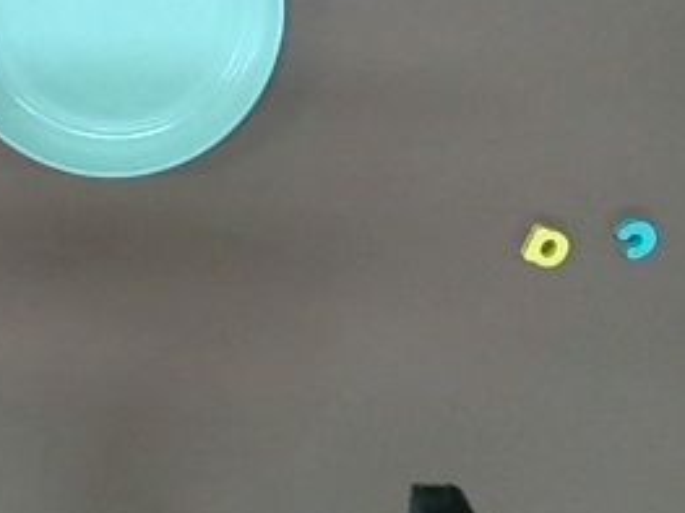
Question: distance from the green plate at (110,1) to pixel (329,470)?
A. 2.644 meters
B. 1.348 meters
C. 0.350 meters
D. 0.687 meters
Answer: C.

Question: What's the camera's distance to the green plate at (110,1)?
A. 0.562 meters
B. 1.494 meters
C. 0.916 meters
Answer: A.

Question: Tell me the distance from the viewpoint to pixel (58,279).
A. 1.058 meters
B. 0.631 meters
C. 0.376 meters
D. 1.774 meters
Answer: B.

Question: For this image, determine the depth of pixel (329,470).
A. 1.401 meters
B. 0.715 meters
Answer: B.

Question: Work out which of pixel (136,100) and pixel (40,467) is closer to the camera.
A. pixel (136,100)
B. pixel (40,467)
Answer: A.

